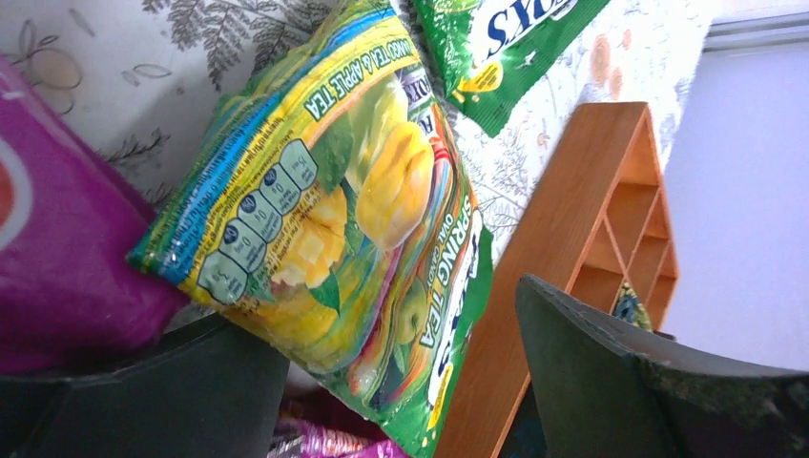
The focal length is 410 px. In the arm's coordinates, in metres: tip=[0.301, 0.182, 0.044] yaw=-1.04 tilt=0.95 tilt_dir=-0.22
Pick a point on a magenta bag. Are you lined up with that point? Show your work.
Magenta bag: pixel (88, 310)
Where the gripper would land if lowered straight down: (406, 284)
Offset right in the image ~ -0.091 m
Offset up in the image ~ 0.026 m, after correcting for the viewing angle (in raw pixels, the point is below the landing spot)
Image right, in the arm's axes = (cos(yaw), sin(yaw)) = (cos(-1.04), sin(-1.04)) = (0.506, -0.862)
Image up, in the arm's axes = (-sin(yaw), cos(yaw)) = (0.862, 0.506)
Move = offset right * image right + offset up * image up = -0.091 * (0.506, -0.862) + 0.026 * (0.862, 0.506) = (-0.024, 0.092) m
Goal = tip + move = (0.301, 0.182) + (-0.024, 0.092) = (0.277, 0.274) m
Length of the move = sqrt((-0.024)**2 + 0.092**2) = 0.095 m
Lined up (within 0.02 m)? 0.095 >= 0.02, so no
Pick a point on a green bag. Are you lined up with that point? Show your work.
Green bag: pixel (498, 40)
Where the gripper would land if lowered straight down: (406, 284)
Offset right in the image ~ 0.081 m
Offset up in the image ~ 0.095 m
Image right, in the arm's axes = (cos(yaw), sin(yaw)) = (cos(-1.04), sin(-1.04)) = (0.506, -0.862)
Image up, in the arm's axes = (-sin(yaw), cos(yaw)) = (0.862, 0.506)
Move = offset right * image right + offset up * image up = 0.081 * (0.506, -0.862) + 0.095 * (0.862, 0.506) = (0.123, -0.022) m
Goal = tip + move = (0.301, 0.182) + (0.123, -0.022) = (0.424, 0.160) m
Length of the move = sqrt(0.123**2 + (-0.022)**2) = 0.125 m
Lined up (within 0.02 m)? 0.125 >= 0.02, so no
